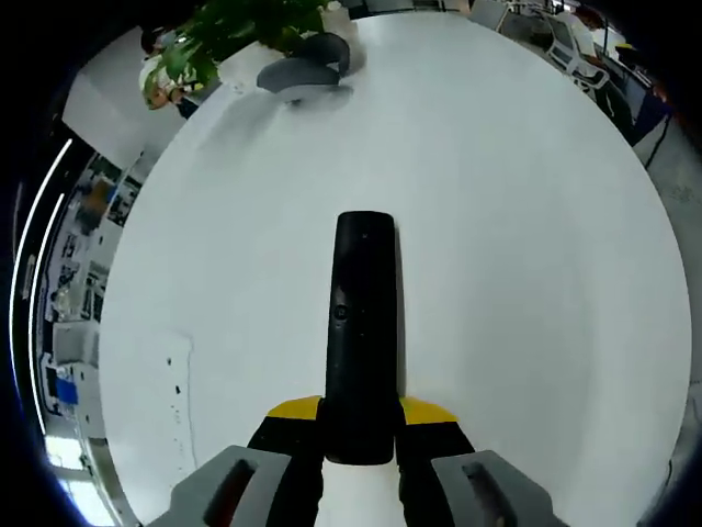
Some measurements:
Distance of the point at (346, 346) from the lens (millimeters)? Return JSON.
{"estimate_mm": 119}

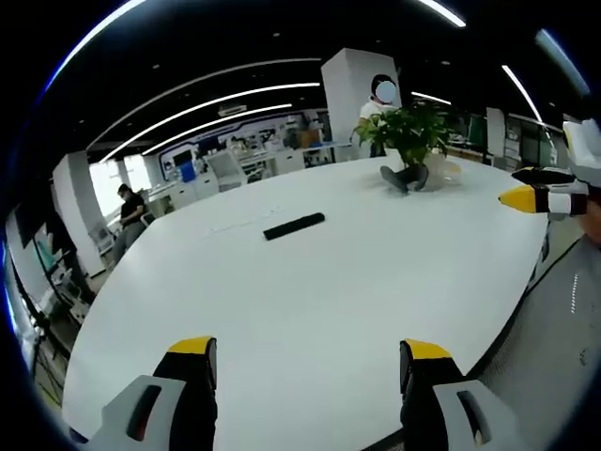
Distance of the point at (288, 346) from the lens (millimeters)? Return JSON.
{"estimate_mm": 209}

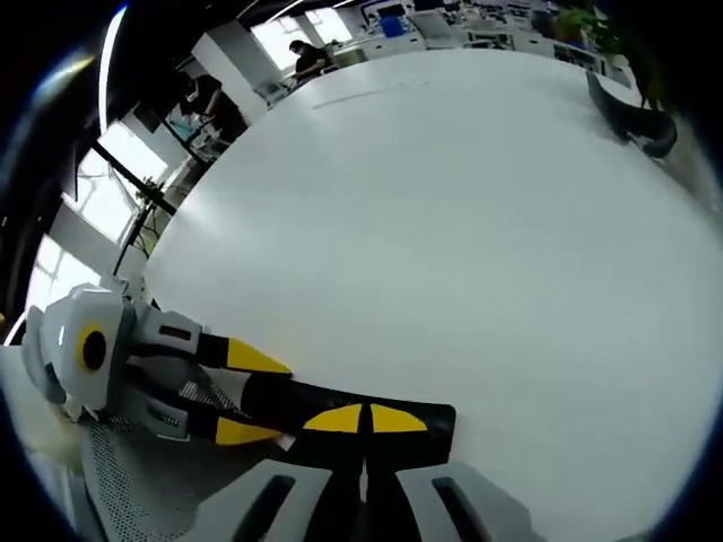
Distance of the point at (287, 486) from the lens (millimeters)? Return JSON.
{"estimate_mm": 50}

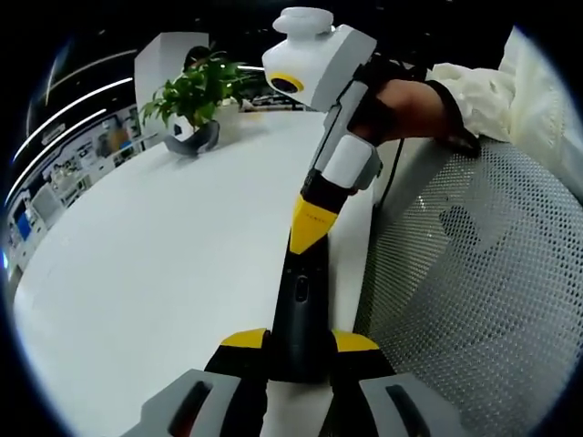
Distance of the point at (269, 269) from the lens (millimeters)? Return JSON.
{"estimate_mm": 170}

